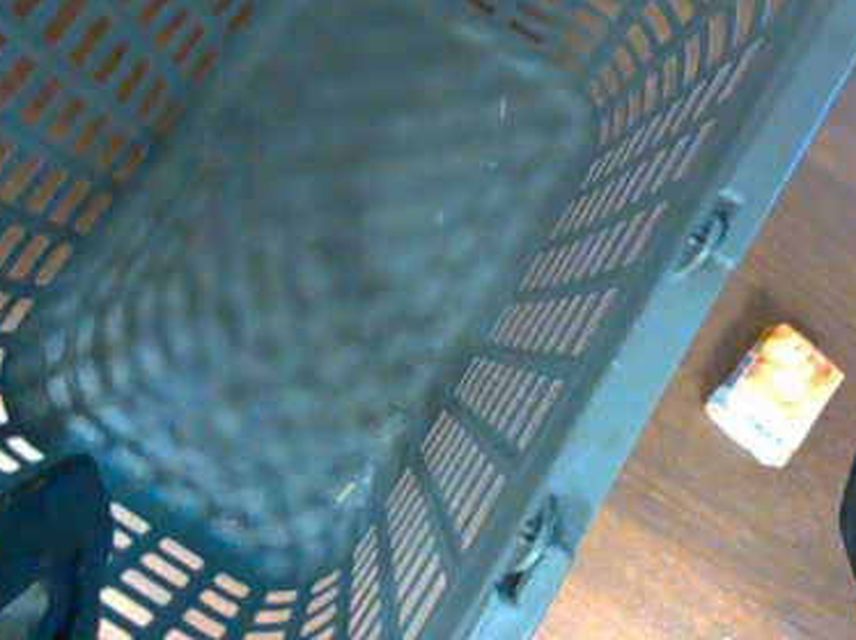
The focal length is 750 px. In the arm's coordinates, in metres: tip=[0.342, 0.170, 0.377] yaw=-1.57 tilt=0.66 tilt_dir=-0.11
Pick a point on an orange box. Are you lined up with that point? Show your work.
Orange box: at (772, 395)
Going straight down, the gripper lands at: (431, 404)
Gap right in the picture ~ 0.216 m
Gap up in the picture ~ 0.006 m
Picture right, in the arm's axes = (cos(yaw), sin(yaw)) = (cos(-1.57), sin(-1.57)) = (0.001, -1.000)
Picture up, in the arm's axes = (-sin(yaw), cos(yaw)) = (1.000, 0.001)
Move = gap right * picture right + gap up * picture up = 0.216 * (0.001, -1.000) + 0.006 * (1.000, 0.001) = (0.006, -0.216) m
New position = tip + move = (0.342, 0.170) + (0.006, -0.216) = (0.348, -0.046) m
Distance to move = sqrt(0.006**2 + (-0.216)**2) = 0.216 m
Lined up (within 0.02 m)? 0.216 >= 0.02, so no
